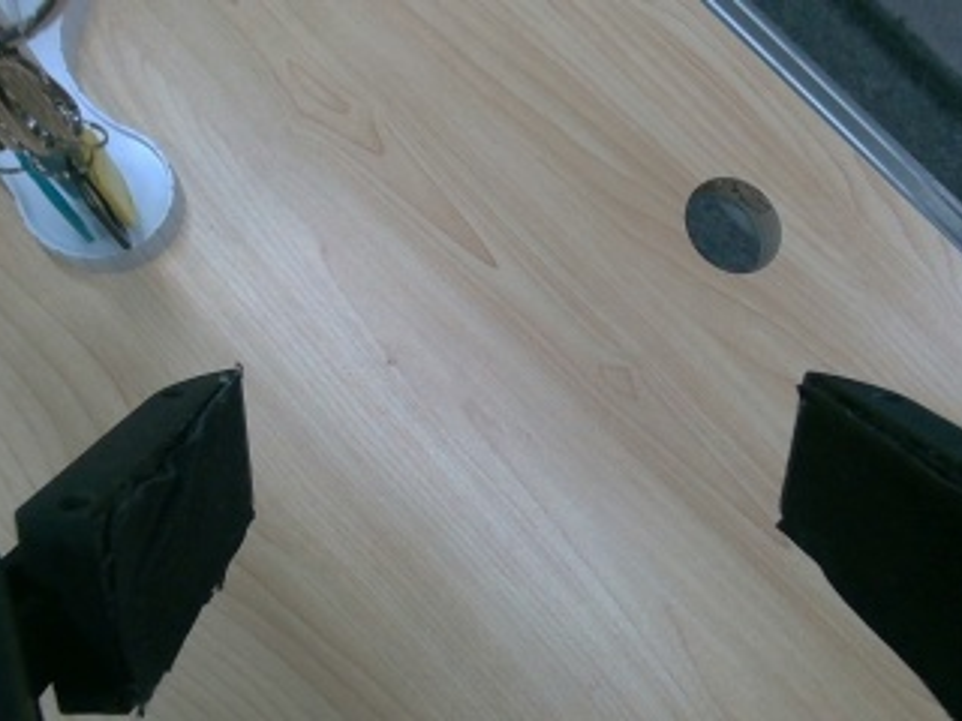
Give your best guess for how wide the small grey disc is. Spell it out.
=> Five centimetres.
What's the camera depth reading for the small grey disc? Spell it out.
=> Thirty-two centimetres.
